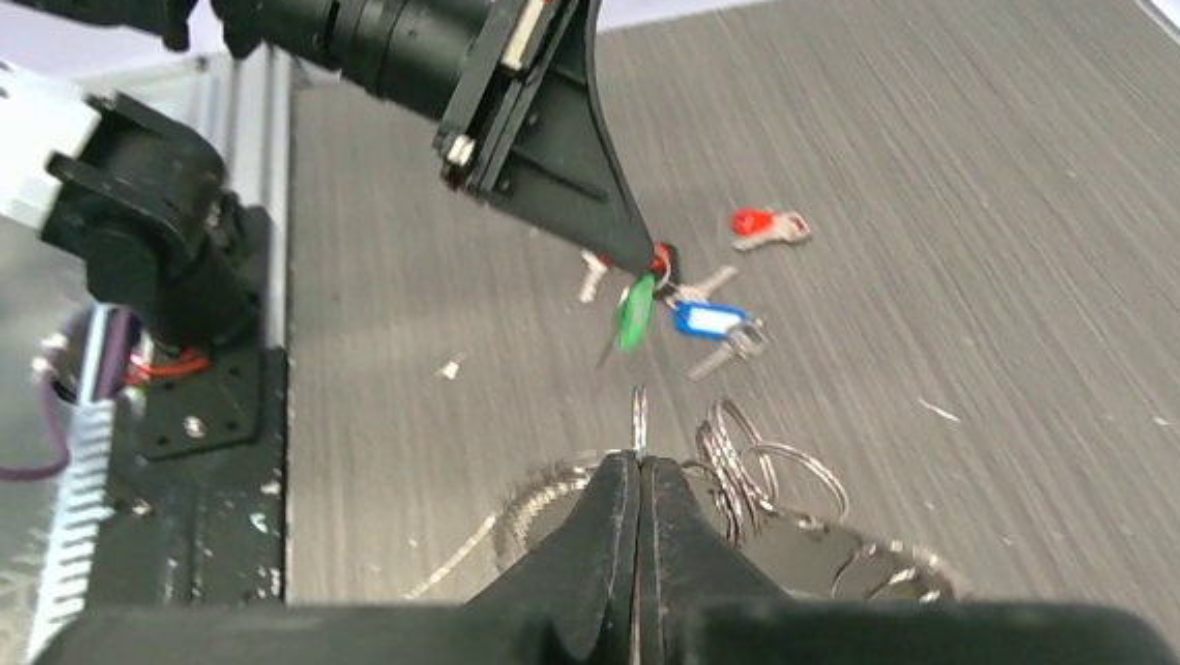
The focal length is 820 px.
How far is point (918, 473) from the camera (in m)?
0.447
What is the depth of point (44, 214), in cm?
40.0
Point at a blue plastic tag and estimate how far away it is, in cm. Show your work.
Location: (696, 320)
Opposite edges: (673, 314), (732, 325)
Size in the image = √((732 − 673)² + (325 − 314)²) = 60 px
Actual size ≈ 3.7 cm
Depth = focal length × actual size ÷ size in the image = 820 × 3.7 ÷ 60 = 50.6 cm
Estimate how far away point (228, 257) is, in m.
0.498
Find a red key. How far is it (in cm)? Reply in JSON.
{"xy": [748, 222], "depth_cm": 55.5}
